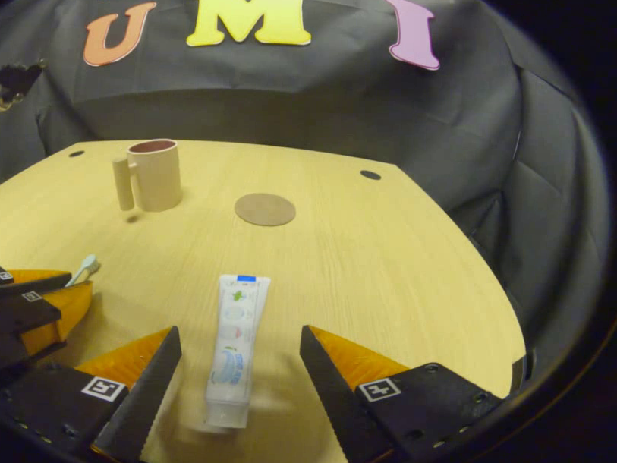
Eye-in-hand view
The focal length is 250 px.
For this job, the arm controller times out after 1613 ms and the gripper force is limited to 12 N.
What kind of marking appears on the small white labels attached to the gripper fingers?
The labels bear square black-and-white fiducial-style markers.
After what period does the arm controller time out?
After 1613 ms.
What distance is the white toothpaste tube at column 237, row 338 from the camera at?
About 171 mm.
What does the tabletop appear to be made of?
The tabletop appears to be made of light-coloured wood or a wood-effect laminate.
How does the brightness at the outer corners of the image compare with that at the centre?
The outer corners are considerably darker than the brightly lit centre.
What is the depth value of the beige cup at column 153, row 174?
About 282 mm.
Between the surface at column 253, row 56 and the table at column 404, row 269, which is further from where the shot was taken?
The surface at column 253, row 56.
